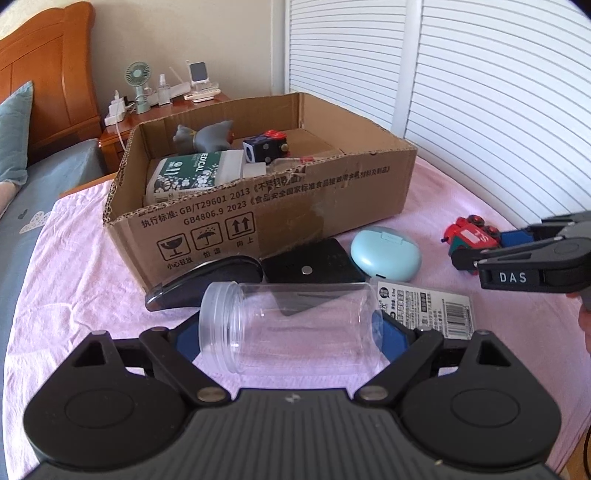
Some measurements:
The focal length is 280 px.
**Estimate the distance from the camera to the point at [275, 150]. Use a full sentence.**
Measured from the camera, the point at [275, 150] is 29.8 cm away.

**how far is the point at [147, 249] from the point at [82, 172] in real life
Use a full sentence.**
Measured in 3D, the distance from the point at [82, 172] to the point at [147, 249] is 65.6 cm.

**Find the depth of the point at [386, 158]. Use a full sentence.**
Looking through the camera, the point at [386, 158] is about 20.2 cm away.

